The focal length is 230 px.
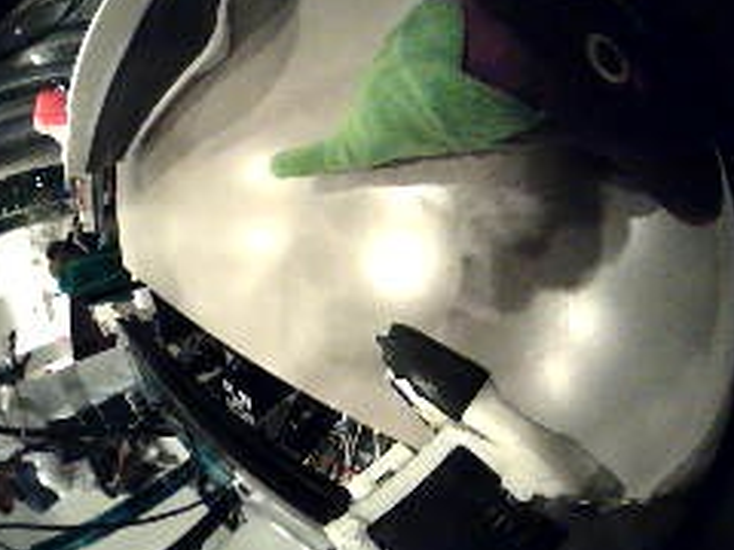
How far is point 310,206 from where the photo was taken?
0.136 metres

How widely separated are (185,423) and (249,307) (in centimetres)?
22.2

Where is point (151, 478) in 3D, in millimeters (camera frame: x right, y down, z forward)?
(-497, 496, 257)

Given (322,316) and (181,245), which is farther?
(181,245)

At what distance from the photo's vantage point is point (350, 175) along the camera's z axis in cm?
12.2

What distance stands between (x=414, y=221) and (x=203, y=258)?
0.663 ft

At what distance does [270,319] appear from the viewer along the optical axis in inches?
6.65

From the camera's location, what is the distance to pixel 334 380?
0.155 metres

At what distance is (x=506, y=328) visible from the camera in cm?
10.5

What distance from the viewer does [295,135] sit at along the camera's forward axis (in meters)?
0.129

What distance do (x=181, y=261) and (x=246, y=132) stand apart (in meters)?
0.174

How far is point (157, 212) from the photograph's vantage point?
9.03 inches

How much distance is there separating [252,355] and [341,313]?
0.380 feet

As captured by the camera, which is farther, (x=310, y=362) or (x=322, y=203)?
(x=310, y=362)

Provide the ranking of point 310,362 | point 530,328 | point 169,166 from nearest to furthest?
point 530,328, point 310,362, point 169,166

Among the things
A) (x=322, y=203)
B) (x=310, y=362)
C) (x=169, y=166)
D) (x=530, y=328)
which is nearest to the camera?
(x=530, y=328)

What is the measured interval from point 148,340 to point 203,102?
404 millimetres

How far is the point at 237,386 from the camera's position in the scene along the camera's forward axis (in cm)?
20.5

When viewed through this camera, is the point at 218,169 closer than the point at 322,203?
No

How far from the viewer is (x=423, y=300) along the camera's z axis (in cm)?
12.0

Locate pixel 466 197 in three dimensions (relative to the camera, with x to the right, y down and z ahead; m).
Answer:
(0.046, -0.036, 0.103)

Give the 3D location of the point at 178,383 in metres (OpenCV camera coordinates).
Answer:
(-0.258, 0.151, 0.231)

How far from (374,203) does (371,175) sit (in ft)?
0.048
